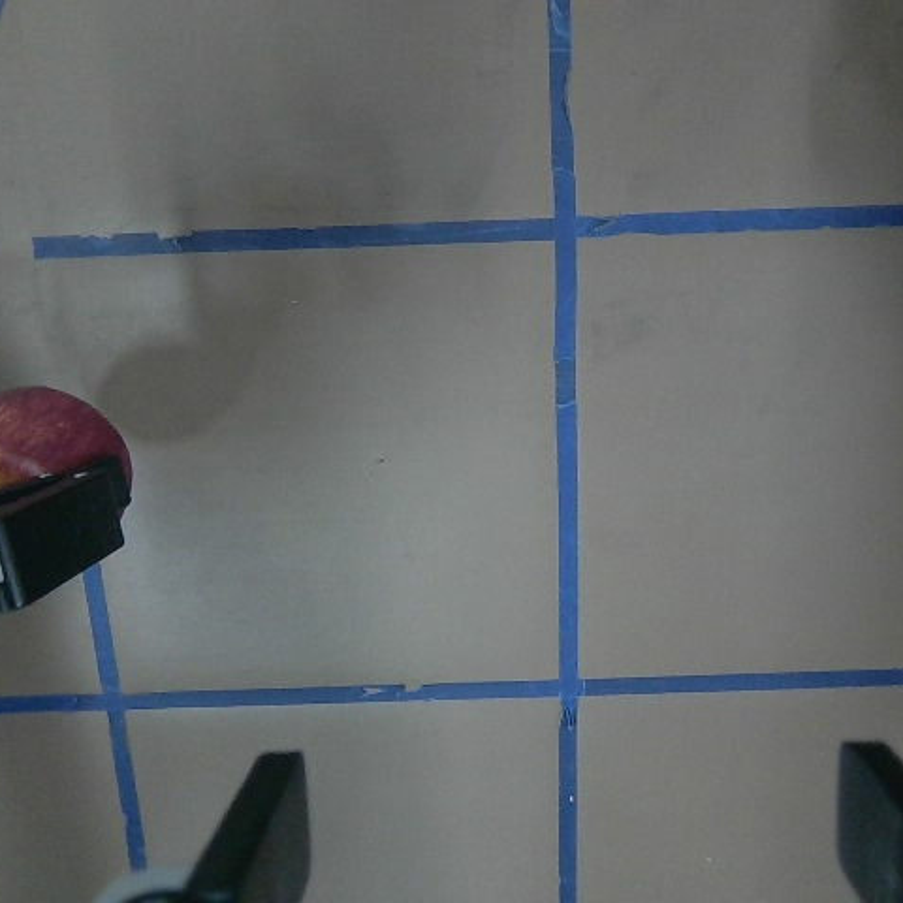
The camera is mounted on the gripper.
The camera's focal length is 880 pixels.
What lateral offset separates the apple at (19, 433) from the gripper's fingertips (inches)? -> left by 7.7 inches
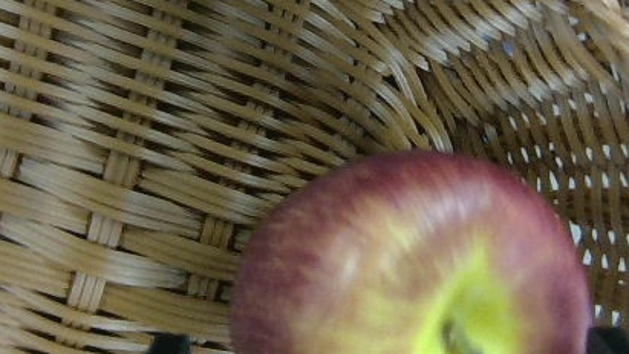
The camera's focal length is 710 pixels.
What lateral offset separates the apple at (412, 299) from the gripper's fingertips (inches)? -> right by 0.2 inches
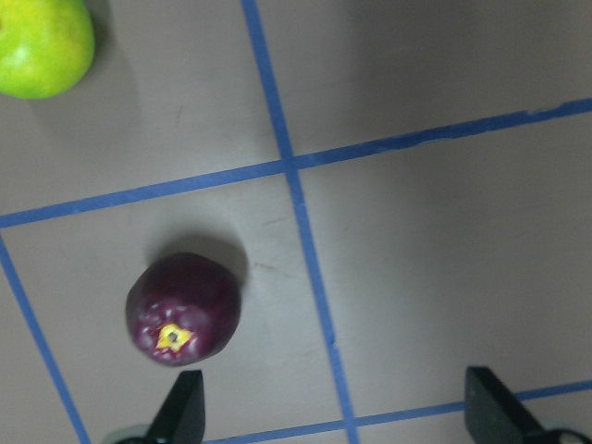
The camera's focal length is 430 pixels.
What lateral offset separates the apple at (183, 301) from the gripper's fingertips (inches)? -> left by 3.5 inches
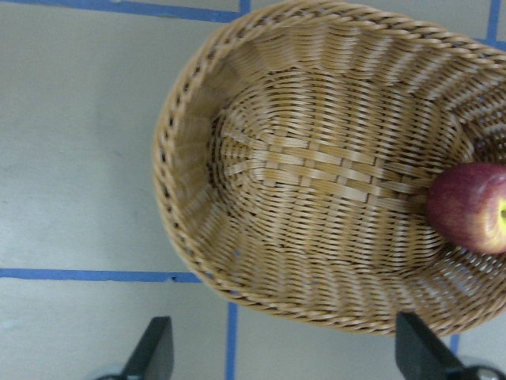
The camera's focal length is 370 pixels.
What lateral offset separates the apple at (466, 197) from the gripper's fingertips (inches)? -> right by 6.5 inches
